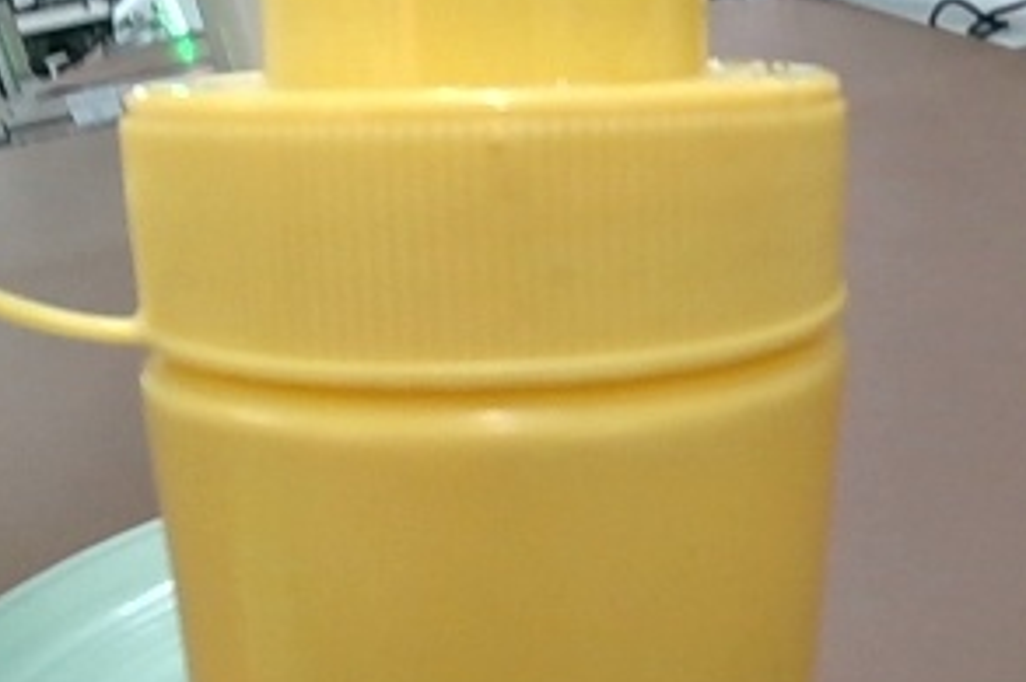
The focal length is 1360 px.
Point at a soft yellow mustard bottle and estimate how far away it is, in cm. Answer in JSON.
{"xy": [491, 267], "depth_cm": 8.9}
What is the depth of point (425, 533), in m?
0.09
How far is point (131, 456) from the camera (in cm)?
55.4
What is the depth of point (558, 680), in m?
0.10
